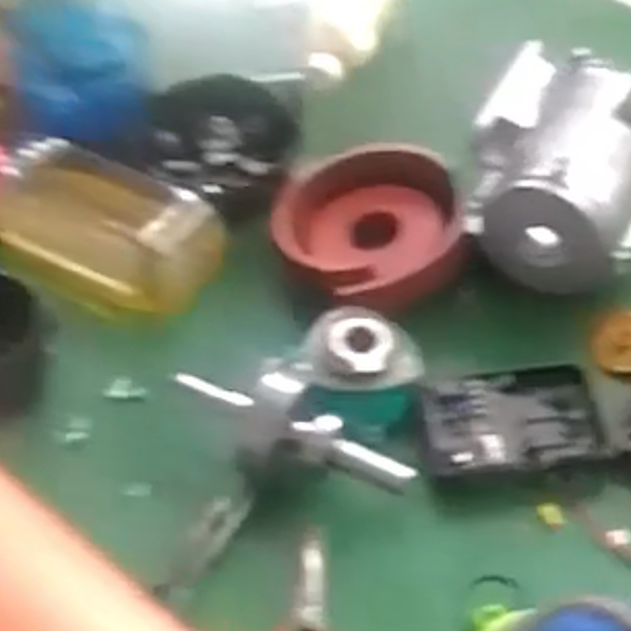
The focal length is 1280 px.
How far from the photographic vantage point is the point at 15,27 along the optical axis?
1145 millimetres

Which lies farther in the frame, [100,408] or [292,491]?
[100,408]

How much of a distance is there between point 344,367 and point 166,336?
0.154m

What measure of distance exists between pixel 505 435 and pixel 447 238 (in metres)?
0.185

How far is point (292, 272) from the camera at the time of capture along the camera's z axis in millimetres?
1007

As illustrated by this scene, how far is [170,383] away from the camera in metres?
0.956

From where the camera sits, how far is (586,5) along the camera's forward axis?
1.306 meters

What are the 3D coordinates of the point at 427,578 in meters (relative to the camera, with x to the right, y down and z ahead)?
(0.075, 0.175, 0.855)

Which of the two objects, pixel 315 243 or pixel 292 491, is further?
pixel 315 243

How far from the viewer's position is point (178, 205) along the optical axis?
39.60 inches

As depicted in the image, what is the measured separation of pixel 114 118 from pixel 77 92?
4.0 cm

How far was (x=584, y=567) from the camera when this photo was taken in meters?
0.845

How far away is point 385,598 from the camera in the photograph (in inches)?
33.34

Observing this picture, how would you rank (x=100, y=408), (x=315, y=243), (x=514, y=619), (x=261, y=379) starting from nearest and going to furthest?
1. (x=514, y=619)
2. (x=261, y=379)
3. (x=100, y=408)
4. (x=315, y=243)

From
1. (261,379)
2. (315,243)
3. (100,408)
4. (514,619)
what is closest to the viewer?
(514,619)

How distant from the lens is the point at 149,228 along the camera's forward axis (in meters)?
1.005

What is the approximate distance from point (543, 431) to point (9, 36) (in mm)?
587

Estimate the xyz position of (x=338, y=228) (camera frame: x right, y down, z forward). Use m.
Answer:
(0.019, -0.073, 1.070)

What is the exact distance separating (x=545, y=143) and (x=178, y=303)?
308 mm

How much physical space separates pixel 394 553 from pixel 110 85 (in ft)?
1.685

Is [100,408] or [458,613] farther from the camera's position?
[100,408]

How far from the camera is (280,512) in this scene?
87.3 centimetres

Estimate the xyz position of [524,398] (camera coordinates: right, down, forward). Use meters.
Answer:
(0.152, 0.060, 0.928)
